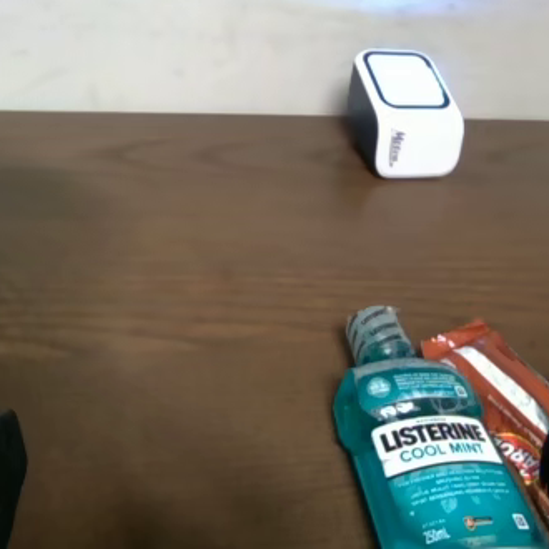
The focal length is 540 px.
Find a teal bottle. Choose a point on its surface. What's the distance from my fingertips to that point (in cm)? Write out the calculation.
Where the fingertips would meet: pixel (274, 442), depth ≈ 9.5 cm
Teal bottle: pixel (446, 499), depth ≈ 21.3 cm
Forward = object depth − fingertip depth = 21.3 − 9.5 = 11.8 cm
Right of the fingertips ≈ 6.7 cm
Down from the fingertips ≈ 6.5 cm
Distance = √(forward² + right² + down²) = √(11.8² + 6.7² + 6.5²) = 15.0 cm
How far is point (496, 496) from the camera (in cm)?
21.6
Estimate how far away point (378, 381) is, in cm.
25.7
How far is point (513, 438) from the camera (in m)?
0.266
